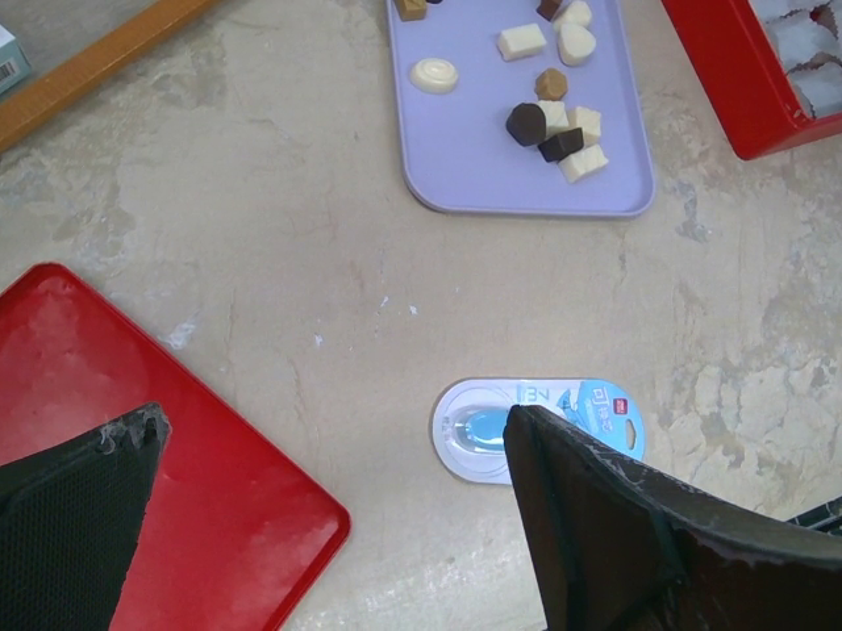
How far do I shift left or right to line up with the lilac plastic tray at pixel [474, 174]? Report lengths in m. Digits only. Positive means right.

0.083

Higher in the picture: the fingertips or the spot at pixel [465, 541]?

the fingertips

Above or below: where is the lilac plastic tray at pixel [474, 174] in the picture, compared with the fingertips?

above

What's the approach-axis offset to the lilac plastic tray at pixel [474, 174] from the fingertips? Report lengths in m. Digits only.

0.295

